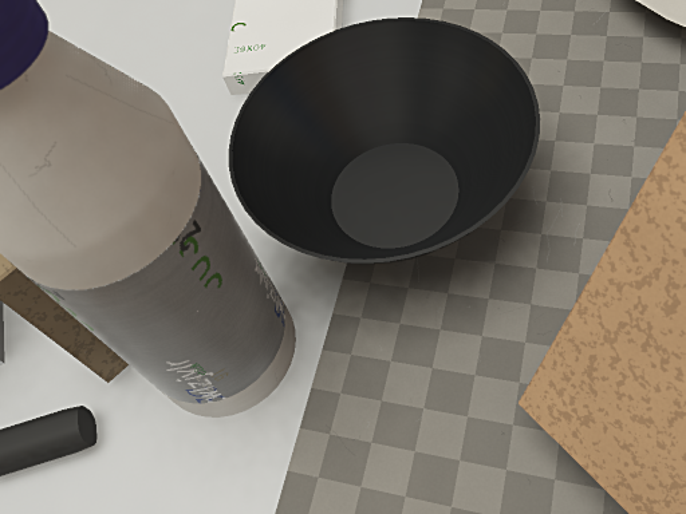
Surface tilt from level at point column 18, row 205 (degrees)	66 degrees
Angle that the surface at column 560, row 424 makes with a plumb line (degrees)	27 degrees
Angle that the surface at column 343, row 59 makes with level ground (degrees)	58 degrees
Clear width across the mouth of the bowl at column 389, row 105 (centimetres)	10.4 cm
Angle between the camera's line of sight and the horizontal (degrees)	57 degrees
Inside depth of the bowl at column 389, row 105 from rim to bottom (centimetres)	3.9 cm
